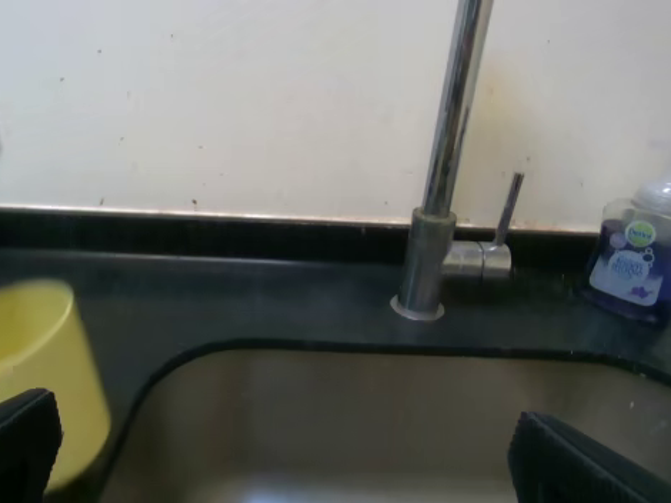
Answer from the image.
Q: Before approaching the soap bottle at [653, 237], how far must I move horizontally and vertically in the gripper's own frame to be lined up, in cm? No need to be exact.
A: Right: 32 centimetres and down: 10 centimetres
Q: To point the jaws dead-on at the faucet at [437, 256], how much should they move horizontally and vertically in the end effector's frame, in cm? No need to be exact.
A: Right: 12 centimetres and down: 11 centimetres
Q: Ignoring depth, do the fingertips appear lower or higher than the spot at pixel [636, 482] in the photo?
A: Higher
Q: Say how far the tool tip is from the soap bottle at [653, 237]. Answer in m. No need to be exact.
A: ~0.45 metres
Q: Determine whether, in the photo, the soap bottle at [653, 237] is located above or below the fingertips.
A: Above
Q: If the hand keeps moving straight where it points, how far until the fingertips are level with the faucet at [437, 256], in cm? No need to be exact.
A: ~28 centimetres
